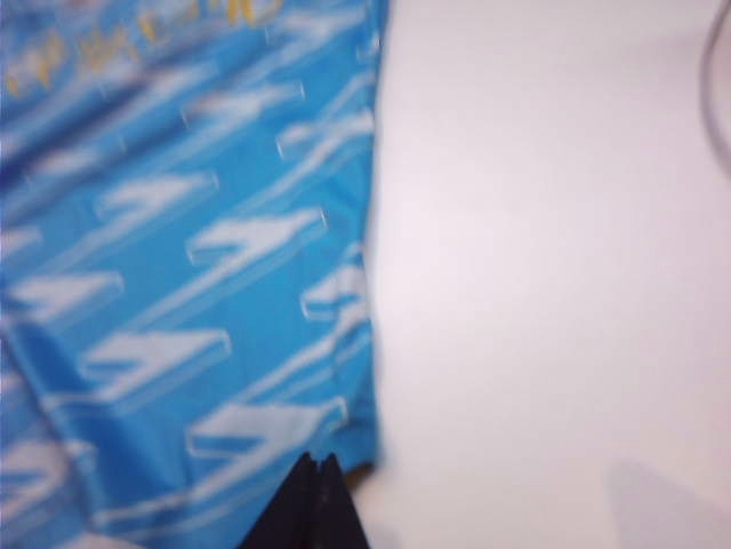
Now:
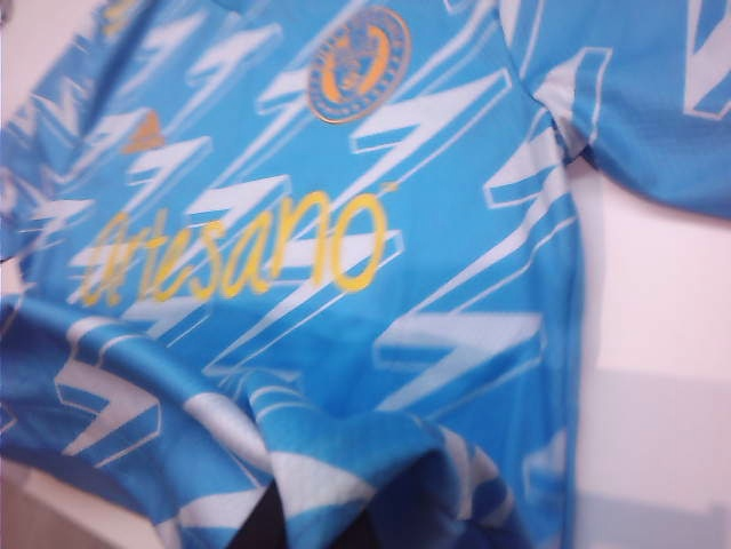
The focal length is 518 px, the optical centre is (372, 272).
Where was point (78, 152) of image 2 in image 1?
out of view
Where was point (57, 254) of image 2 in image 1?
out of view
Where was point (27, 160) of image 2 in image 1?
out of view
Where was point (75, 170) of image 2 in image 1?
out of view
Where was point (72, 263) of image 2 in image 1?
out of view
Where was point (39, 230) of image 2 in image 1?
out of view
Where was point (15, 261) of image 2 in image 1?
out of view
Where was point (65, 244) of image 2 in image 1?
out of view
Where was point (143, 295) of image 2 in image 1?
out of view
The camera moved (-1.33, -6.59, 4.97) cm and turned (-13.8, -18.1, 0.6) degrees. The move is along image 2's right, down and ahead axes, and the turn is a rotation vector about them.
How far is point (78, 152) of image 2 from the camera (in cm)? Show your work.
Match in image 1: out of view, so can't triangulate
Depth ≈ 46.4 cm
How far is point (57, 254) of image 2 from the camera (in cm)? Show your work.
Match in image 1: out of view, so can't triangulate
Depth ≈ 44.0 cm
